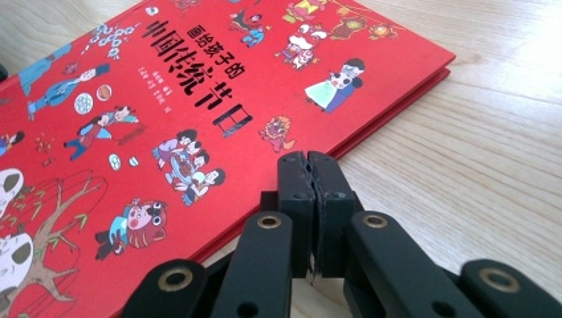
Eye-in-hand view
How much distance separates the camera from pixel (37, 224)? Answer: roughly 12.2 cm
Depth comparison between pixel (64, 41) and pixel (483, 102): which is farther? Answer: pixel (64, 41)
How far back from the lens is pixel (166, 253)? Answer: roughly 9.2 cm
Along the viewing direction, how far away is pixel (174, 200)? Answer: roughly 10.1 cm
Pixel (310, 297) is how far from the camera? Answer: roughly 9.5 cm
Pixel (110, 229) — depth? Answer: roughly 9.9 cm
